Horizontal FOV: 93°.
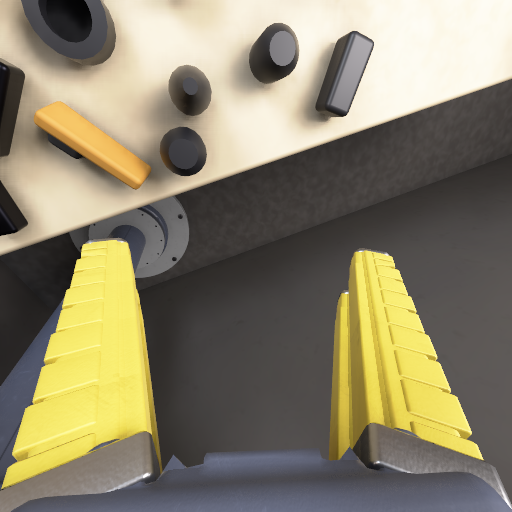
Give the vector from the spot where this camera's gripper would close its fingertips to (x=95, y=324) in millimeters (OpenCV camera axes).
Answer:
(-42, 10, -71)

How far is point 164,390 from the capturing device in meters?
0.824

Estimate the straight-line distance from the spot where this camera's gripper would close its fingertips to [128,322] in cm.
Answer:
7.6

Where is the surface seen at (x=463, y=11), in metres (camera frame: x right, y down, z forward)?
(0.391, -0.461, 0.458)

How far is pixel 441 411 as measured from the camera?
2.38 inches

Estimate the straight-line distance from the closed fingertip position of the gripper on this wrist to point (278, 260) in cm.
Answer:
113.8

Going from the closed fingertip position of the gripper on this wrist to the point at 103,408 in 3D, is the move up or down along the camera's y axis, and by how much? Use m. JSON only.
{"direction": "down", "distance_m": 0.023}

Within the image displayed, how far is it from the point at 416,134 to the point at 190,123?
1418 millimetres

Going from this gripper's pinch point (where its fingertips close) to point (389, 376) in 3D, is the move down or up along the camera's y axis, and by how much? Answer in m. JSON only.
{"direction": "down", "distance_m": 0.023}

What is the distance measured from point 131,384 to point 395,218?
1487 mm

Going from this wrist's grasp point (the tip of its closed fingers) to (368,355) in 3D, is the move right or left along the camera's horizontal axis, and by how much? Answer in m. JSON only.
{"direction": "right", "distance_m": 0.042}

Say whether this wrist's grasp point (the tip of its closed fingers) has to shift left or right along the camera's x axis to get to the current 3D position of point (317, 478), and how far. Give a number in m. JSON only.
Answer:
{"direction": "right", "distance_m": 0.019}

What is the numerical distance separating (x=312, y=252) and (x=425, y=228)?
0.541 meters

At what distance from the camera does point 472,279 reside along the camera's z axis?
85.7 centimetres

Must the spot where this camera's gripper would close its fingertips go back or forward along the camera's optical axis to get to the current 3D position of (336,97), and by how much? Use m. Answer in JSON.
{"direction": "forward", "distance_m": 0.280}

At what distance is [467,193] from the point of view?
1.316 metres

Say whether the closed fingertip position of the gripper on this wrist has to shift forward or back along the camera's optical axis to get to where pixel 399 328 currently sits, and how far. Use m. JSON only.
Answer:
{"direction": "back", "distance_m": 0.062}

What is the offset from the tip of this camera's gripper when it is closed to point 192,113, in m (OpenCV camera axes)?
(-0.090, -0.228, 0.223)

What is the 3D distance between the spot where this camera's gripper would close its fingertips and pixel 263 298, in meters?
0.939

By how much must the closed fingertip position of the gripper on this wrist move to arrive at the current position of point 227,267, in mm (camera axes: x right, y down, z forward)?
(-152, 53, 1209)
